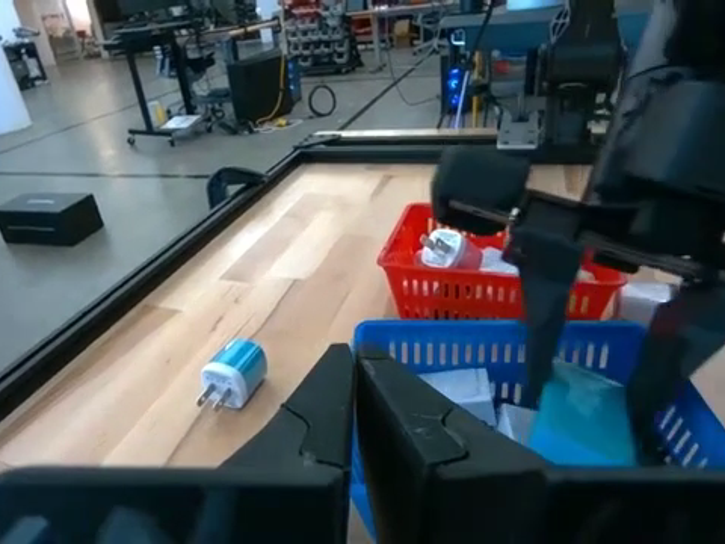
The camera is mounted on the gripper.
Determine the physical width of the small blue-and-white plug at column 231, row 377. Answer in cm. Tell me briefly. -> I'd estimate 3.2 cm.
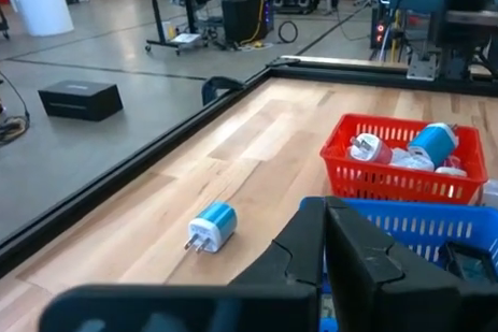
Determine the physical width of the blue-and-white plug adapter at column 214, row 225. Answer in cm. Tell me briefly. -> I'd estimate 4.7 cm.
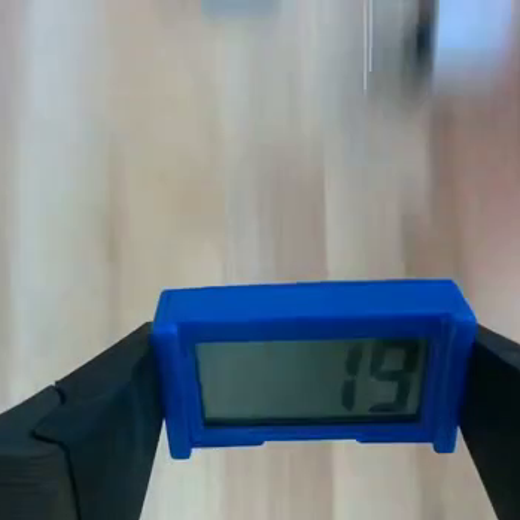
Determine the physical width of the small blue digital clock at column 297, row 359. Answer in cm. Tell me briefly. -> I'd estimate 3.2 cm.
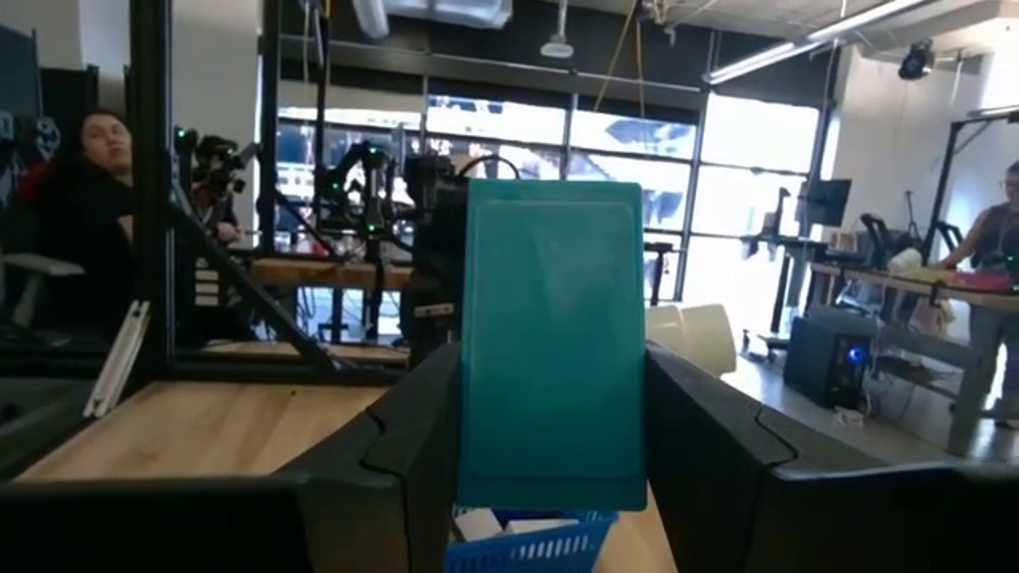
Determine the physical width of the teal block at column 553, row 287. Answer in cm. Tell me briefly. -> I'd estimate 3.4 cm.
